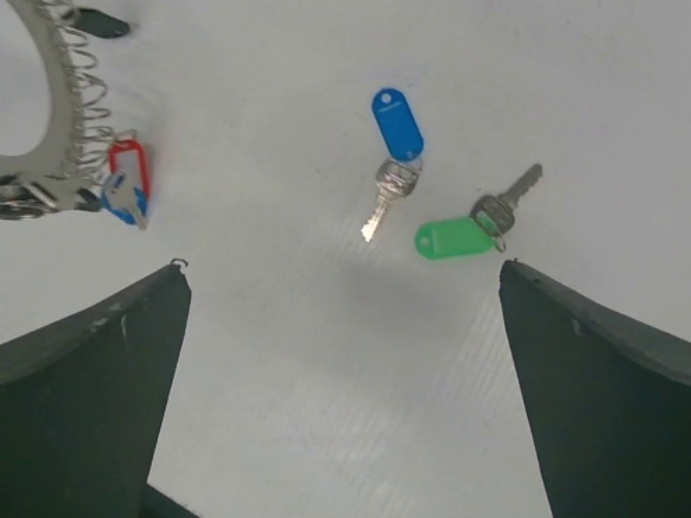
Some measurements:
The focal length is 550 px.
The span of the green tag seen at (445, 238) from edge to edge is 2.3 cm.
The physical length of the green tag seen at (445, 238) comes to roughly 4.2 cm.
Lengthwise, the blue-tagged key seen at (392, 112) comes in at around 4.9 cm.
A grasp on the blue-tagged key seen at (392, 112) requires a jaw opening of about 2.2 cm.
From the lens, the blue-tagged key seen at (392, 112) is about 33.8 cm away.
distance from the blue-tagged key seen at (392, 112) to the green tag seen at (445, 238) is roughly 8.5 cm
